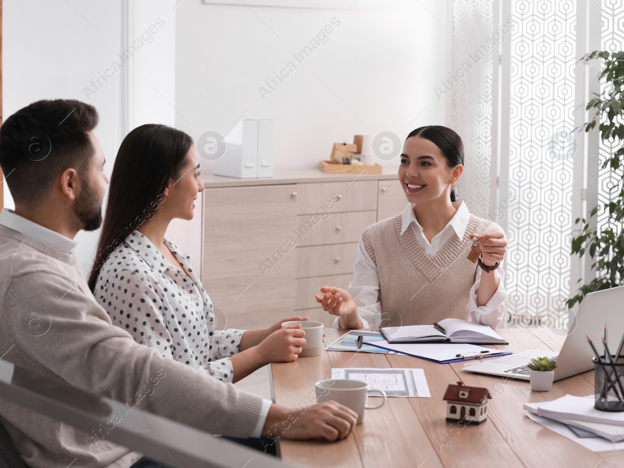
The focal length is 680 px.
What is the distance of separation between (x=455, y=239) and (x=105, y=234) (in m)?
1.28

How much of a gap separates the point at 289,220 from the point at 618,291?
276 cm

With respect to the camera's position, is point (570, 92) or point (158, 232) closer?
point (158, 232)

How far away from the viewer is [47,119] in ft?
4.42

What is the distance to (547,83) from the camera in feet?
13.4

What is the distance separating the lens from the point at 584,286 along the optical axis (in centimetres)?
358

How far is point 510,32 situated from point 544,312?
1.75 metres

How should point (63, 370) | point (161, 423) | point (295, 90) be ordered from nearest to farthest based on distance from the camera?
point (161, 423)
point (63, 370)
point (295, 90)

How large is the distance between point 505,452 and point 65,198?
98cm

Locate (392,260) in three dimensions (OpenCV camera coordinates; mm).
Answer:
(293, 96, 2463)

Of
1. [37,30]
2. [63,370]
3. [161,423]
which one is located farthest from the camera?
[37,30]

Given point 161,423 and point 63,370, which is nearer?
point 161,423

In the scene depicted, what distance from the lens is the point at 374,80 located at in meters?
5.09

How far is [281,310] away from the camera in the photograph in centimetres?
428

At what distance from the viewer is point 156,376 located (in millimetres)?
1247

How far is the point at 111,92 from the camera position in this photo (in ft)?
13.6

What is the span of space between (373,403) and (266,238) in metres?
2.72

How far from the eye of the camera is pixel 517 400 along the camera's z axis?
4.98 ft

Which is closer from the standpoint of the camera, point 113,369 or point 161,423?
point 161,423

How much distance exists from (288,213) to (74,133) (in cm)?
287

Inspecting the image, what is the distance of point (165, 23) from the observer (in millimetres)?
4199

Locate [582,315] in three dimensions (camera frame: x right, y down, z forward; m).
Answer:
(0.61, 0.19, 1.55)

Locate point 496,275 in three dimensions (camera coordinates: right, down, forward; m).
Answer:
(0.63, 0.14, 2.30)
